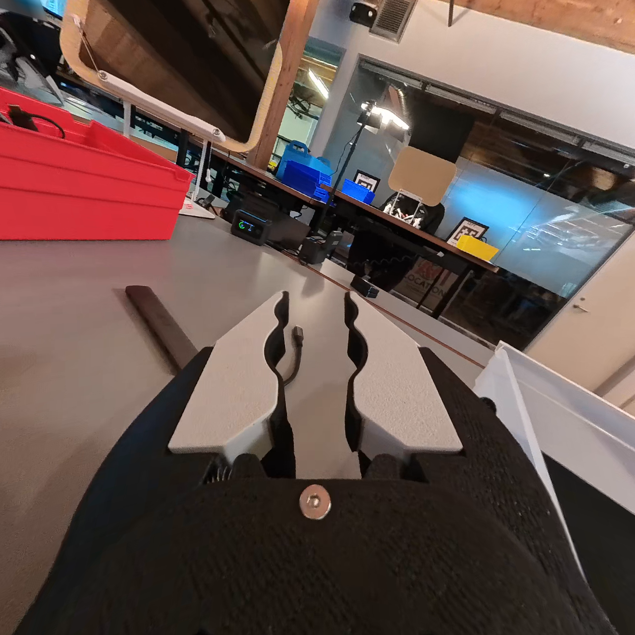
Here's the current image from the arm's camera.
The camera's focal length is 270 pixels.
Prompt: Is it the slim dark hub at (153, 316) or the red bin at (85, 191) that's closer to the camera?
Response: the slim dark hub

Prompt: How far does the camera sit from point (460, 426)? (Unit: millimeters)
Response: 68 mm

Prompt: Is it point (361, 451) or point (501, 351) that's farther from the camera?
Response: point (501, 351)

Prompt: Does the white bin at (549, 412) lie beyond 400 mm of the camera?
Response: nope

